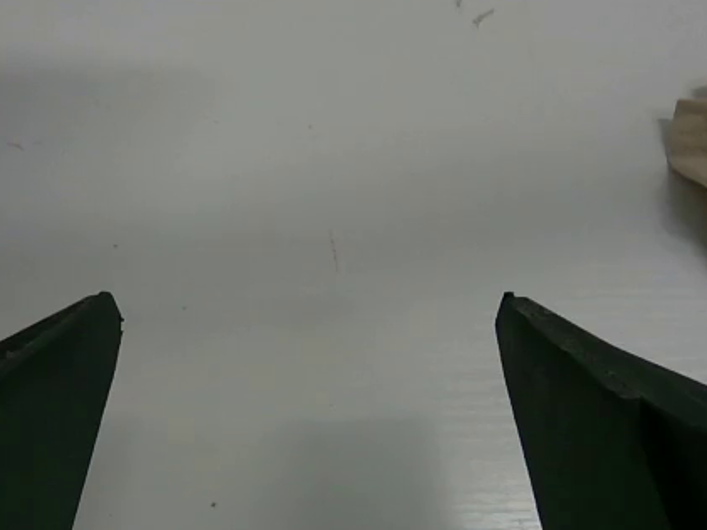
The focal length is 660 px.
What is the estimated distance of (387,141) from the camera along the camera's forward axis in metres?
0.276

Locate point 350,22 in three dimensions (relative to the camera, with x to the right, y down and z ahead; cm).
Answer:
(-0.2, -11.7, 31.1)

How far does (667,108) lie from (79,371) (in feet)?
0.843

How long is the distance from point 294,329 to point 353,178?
0.227 ft

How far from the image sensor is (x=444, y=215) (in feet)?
0.844

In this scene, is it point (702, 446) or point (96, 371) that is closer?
point (702, 446)

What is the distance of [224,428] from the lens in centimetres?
22.0

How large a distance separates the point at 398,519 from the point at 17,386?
0.444 ft

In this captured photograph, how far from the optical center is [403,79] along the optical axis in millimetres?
292

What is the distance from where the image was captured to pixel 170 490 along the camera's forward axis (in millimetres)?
211

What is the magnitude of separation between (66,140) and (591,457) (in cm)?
25.6

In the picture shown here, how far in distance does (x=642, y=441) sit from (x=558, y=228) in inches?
7.04

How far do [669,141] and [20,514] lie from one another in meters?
0.263

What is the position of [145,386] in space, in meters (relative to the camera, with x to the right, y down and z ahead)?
(-0.072, 0.042, 0.227)

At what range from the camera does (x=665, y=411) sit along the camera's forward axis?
0.082 metres

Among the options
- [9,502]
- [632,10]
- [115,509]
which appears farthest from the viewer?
[632,10]

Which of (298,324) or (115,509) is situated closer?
(115,509)

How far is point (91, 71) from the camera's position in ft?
0.986

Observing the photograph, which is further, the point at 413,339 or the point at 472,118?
the point at 472,118

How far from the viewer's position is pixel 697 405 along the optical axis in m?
0.085

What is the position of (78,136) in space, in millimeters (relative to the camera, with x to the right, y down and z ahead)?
(-121, -56, 282)

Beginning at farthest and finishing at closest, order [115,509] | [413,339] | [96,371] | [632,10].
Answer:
[632,10] > [413,339] > [115,509] > [96,371]

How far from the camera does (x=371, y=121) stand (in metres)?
0.281
